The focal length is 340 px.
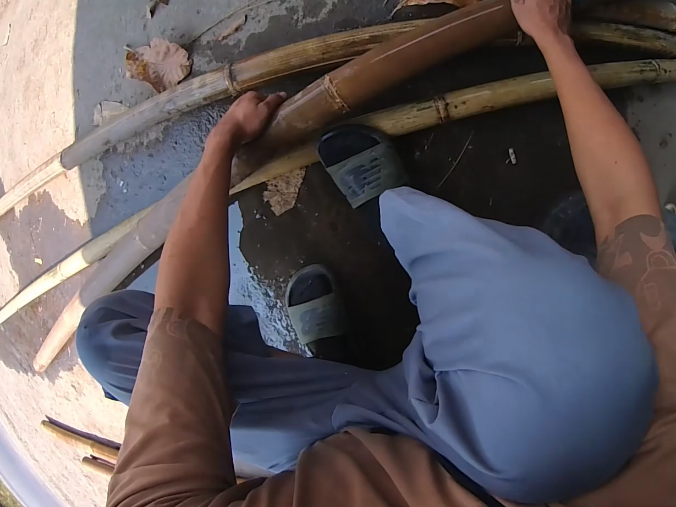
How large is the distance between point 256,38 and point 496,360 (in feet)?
2.328

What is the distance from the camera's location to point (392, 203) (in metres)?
0.331

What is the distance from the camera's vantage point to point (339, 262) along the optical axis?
0.667m

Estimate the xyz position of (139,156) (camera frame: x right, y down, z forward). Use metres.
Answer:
(-0.472, -0.216, 0.670)

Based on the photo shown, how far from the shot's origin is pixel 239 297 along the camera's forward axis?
0.702m

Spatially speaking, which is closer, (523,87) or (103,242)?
(523,87)

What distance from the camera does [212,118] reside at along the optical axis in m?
0.632

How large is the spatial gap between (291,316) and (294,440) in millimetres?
311

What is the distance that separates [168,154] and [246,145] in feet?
0.928

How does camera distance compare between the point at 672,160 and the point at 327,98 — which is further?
the point at 672,160

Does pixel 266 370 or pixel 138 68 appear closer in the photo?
pixel 266 370

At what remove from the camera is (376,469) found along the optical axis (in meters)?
0.233

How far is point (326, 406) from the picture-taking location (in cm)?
40.6

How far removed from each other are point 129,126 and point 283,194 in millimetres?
395

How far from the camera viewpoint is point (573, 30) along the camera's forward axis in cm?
42.3

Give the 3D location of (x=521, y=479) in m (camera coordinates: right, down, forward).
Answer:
(0.076, 0.102, 0.108)

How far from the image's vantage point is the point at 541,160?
58.2 centimetres

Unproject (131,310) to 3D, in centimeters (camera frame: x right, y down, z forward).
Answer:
(-25.1, 6.9, 34.8)

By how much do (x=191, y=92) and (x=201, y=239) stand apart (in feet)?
1.220

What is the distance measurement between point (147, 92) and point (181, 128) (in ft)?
0.481

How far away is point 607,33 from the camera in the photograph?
16.61 inches
